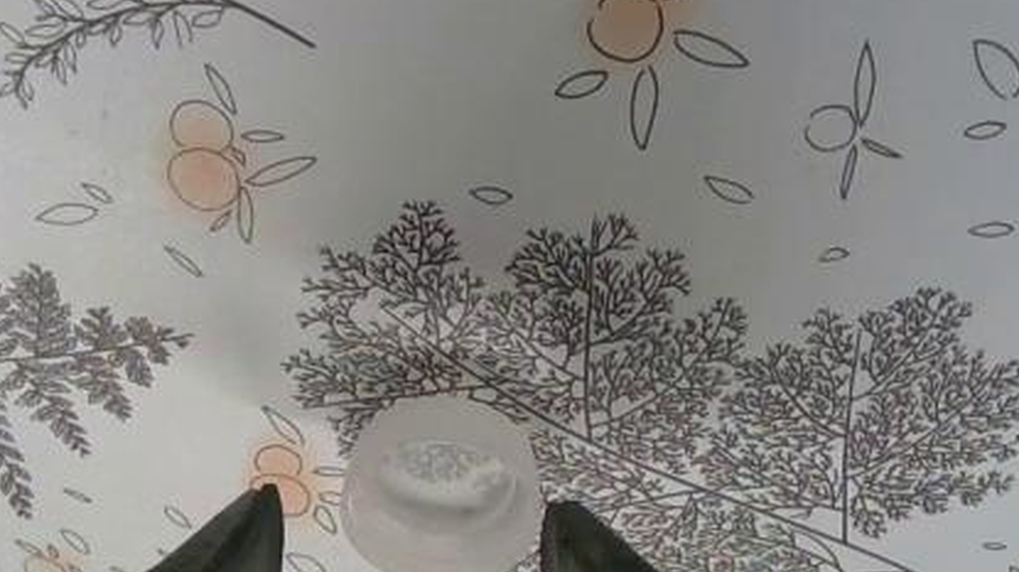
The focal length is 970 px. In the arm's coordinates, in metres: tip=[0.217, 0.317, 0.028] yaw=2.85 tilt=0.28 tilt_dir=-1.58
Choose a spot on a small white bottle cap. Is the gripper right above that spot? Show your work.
Small white bottle cap: at (443, 492)
Going straight down, the gripper lands at: (420, 451)
Gap right in the image ≈ 0.005 m
Gap up in the image ≈ -0.008 m
Image right, in the arm's axes = (cos(yaw), sin(yaw)) = (cos(2.85), sin(2.85)) = (-0.958, 0.287)
Image up, in the arm's axes = (-sin(yaw), cos(yaw)) = (-0.287, -0.958)
Move = gap right × image right + gap up × image up = 0.005 × (-0.958, 0.287) + (-0.008) × (-0.287, -0.958) = (-0.002, 0.009) m
Target = tip + move = (0.217, 0.317) + (-0.002, 0.009) = (0.215, 0.326) m
Length of the move = √((-0.002)² + 0.009²) = 0.009 m
Lined up (within 0.02 m)? 0.009 < 0.02, so yes
